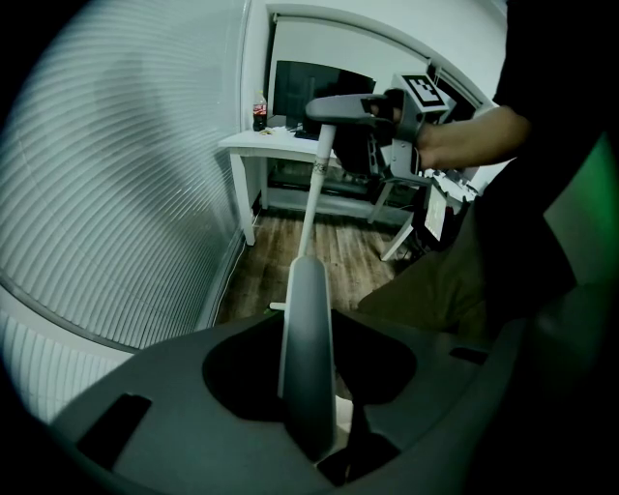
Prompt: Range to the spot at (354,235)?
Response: The depth is 1366 mm.

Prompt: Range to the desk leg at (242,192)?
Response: The depth is 769 mm.

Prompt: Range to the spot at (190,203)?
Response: The depth is 502 mm.

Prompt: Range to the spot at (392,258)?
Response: The depth is 1248 mm.

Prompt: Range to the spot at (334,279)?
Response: The depth is 1018 mm.

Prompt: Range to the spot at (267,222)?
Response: The depth is 1284 mm.

